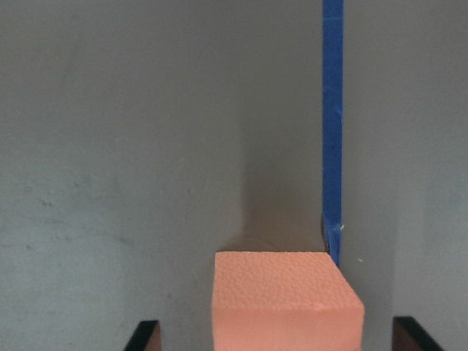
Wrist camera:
- the small orange matte foam cube distance (gripper tips): 2 cm
